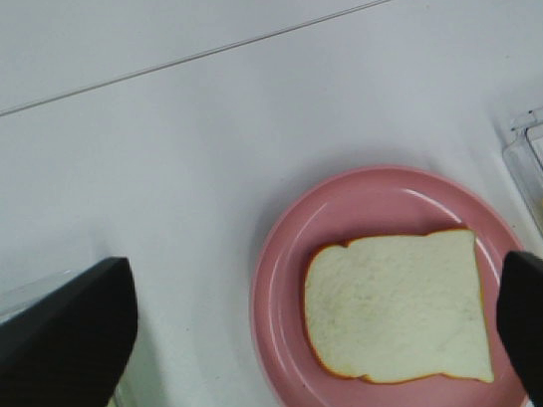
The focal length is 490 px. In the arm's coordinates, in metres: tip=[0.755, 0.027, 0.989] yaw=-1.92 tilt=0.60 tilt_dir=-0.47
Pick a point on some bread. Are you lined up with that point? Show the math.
Bread: at (393, 305)
Going straight down, the gripper lands at: (280, 279)
Error right in the picture ~ 0.079 m
Error up in the picture ~ -0.018 m
Picture right, in the arm's axes = (cos(yaw), sin(yaw)) = (cos(-1.92), sin(-1.92)) = (-0.342, -0.940)
Picture up, in the arm's axes = (-sin(yaw), cos(yaw)) = (0.940, -0.342)
Move = error right * picture right + error up * picture up = 0.079 * (-0.342, -0.940) + (-0.018) * (0.940, -0.342) = (-0.044, -0.068) m
Goal = tip + move = (0.755, 0.027) + (-0.044, -0.068) = (0.711, -0.041) m
Distance to move = sqrt((-0.044)**2 + (-0.068)**2) = 0.081 m
Lined up (within 0.02 m)? 0.081 >= 0.02, so no
